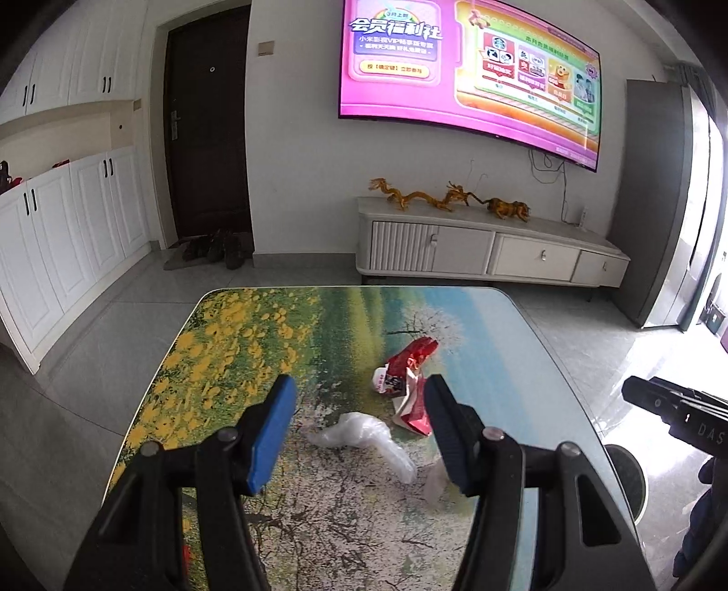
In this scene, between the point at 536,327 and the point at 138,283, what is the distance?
7.739ft

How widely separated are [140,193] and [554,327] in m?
2.88

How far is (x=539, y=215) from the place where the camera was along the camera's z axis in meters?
1.38

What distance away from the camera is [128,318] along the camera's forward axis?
3.766 ft

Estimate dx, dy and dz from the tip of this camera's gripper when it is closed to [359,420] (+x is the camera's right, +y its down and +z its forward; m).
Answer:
(0.000, 0.070, 0.111)

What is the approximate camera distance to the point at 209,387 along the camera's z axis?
299 millimetres

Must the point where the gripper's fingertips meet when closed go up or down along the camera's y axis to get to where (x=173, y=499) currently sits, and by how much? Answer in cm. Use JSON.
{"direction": "down", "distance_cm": 2.2}

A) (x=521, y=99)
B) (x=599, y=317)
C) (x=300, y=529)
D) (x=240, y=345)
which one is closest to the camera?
(x=300, y=529)

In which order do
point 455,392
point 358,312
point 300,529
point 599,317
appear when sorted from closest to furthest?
point 300,529 < point 455,392 < point 358,312 < point 599,317

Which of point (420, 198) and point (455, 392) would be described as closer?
point (455, 392)

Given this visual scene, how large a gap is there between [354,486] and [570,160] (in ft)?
5.84

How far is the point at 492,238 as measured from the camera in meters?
1.17

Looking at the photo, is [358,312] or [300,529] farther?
[358,312]

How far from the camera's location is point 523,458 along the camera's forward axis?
60 mm

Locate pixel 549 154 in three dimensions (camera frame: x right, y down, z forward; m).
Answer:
(1.080, -0.865, 1.149)

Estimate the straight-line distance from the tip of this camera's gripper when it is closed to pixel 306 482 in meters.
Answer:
0.16

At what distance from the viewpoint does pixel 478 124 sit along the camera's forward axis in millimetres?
1039

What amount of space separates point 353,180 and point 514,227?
2.673ft

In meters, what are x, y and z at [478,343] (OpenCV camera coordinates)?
(0.173, 0.055, 0.382)

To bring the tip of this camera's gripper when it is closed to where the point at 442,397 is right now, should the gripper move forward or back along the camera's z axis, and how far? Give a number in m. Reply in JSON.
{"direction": "back", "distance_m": 0.036}

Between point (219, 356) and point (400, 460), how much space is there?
0.882ft

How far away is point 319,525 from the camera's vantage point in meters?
0.18

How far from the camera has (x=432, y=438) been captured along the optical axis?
260 millimetres

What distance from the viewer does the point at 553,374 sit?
32.4 cm

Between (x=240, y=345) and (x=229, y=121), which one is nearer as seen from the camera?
(x=240, y=345)

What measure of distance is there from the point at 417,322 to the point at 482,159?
4.028 ft

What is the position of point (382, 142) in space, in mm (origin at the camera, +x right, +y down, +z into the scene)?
(107, -777, 1158)
